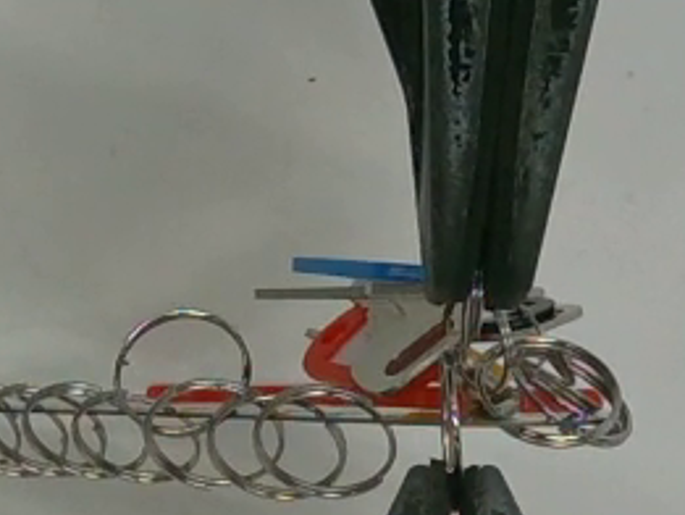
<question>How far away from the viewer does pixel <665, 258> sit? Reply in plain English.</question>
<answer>Looking through the camera, pixel <665, 258> is about 36.2 cm away.</answer>
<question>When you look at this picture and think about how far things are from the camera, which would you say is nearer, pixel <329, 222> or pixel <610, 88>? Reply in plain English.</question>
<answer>Comparing how far pixel <329, 222> and pixel <610, 88> are from the camera, the nearer is pixel <329, 222>.</answer>
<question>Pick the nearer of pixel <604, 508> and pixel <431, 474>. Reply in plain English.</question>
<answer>Of the two, pixel <604, 508> and pixel <431, 474>, the one nearest the camera is pixel <431, 474>.</answer>
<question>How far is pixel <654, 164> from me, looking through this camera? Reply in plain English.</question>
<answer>The camera depth at pixel <654, 164> is 36.1 cm.</answer>
